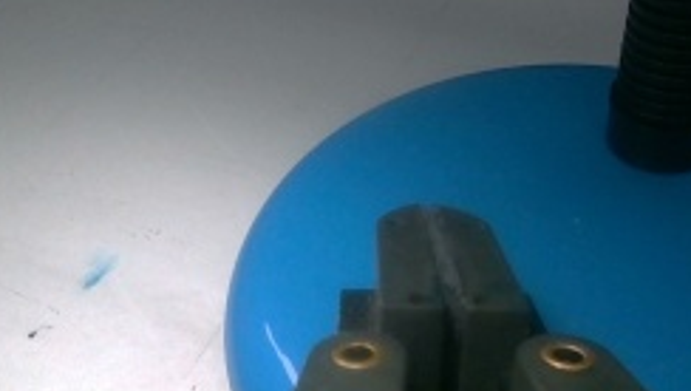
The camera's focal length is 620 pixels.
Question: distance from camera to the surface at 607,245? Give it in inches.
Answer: 4.7

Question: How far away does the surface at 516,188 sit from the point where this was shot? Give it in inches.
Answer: 5.3

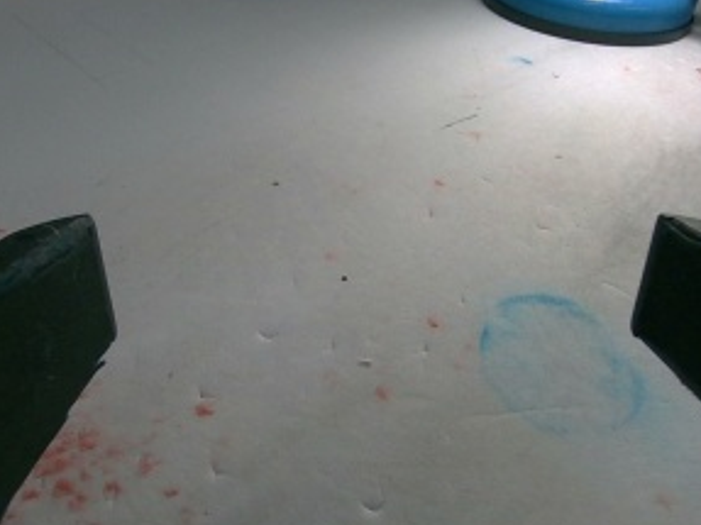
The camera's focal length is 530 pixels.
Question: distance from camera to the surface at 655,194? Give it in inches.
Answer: 8.5

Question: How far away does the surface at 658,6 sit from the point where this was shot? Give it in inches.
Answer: 12.6

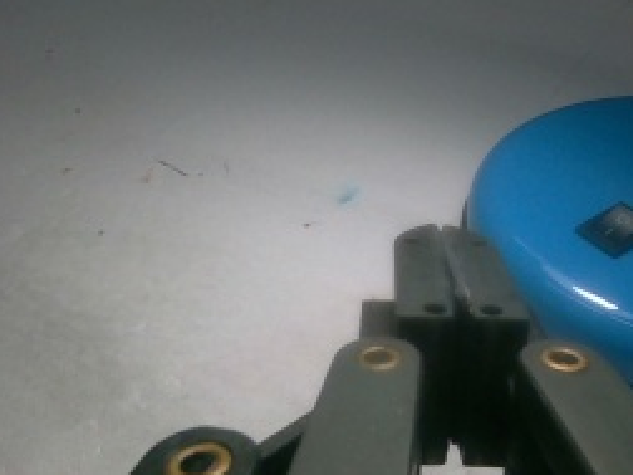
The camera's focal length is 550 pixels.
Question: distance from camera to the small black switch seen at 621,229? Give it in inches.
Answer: 5.8

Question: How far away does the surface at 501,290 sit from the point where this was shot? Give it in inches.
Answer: 3.1

